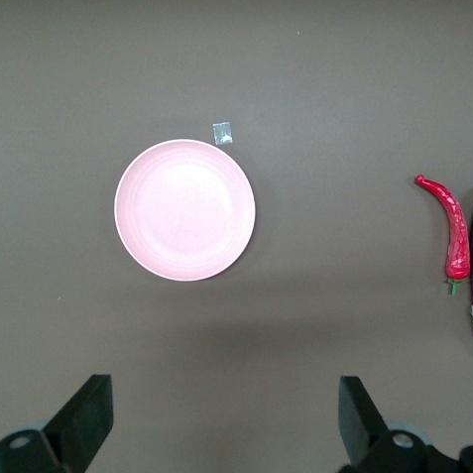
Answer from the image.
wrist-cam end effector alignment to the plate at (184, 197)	left by 3 inches, up by 3 inches
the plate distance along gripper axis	16 inches
